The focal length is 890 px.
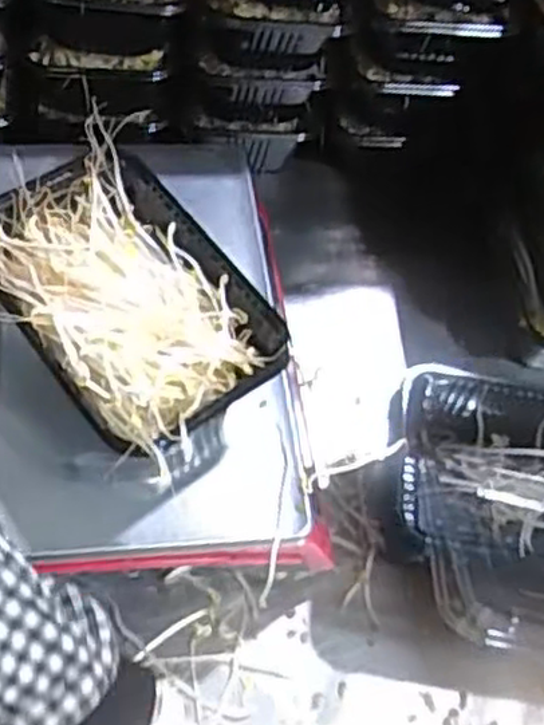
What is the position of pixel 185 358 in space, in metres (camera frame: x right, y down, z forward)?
(-0.048, -0.003, 0.498)

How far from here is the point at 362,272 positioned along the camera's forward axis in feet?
2.475

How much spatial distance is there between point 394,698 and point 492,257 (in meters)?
0.415

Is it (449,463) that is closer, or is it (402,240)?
(449,463)

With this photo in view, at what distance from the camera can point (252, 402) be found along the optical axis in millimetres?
548

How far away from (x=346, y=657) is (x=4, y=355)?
0.287 meters

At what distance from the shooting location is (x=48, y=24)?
0.624 meters

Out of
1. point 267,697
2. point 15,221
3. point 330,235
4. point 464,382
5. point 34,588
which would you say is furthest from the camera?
point 330,235

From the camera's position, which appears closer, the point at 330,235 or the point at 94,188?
the point at 94,188

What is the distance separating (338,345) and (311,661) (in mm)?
240

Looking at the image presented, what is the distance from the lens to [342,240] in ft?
2.513

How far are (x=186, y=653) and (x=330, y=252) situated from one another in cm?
34.7

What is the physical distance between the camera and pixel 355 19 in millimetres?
649

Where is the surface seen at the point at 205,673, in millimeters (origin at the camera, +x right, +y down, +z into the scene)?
(-42, 190, 569)

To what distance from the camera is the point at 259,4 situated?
629 mm

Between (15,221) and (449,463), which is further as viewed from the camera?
(449,463)

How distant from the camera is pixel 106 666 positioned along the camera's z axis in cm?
37.9

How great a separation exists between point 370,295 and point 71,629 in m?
0.441

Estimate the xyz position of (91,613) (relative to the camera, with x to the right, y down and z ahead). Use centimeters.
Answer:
(-7.9, 10.9, 39.8)

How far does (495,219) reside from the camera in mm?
803

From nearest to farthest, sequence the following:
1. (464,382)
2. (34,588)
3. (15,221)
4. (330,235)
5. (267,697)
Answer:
1. (34,588)
2. (15,221)
3. (267,697)
4. (464,382)
5. (330,235)

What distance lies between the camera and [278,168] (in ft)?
2.556

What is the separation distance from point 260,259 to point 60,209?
0.502 ft
